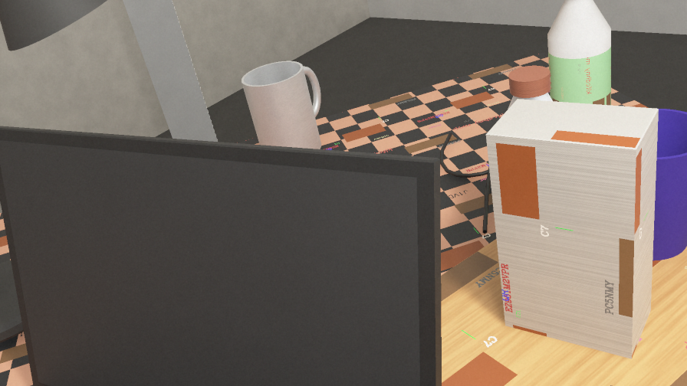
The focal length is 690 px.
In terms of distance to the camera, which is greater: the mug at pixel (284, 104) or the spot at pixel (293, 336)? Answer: The mug at pixel (284, 104)
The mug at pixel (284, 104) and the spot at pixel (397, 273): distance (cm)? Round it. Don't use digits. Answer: Forty-eight centimetres
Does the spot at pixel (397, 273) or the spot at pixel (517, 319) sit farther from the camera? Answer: The spot at pixel (517, 319)
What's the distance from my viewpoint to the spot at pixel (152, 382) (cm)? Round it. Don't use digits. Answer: Forty-eight centimetres
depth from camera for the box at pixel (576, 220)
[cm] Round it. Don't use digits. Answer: Forty-five centimetres
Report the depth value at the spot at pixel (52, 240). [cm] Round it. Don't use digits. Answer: Fifty centimetres
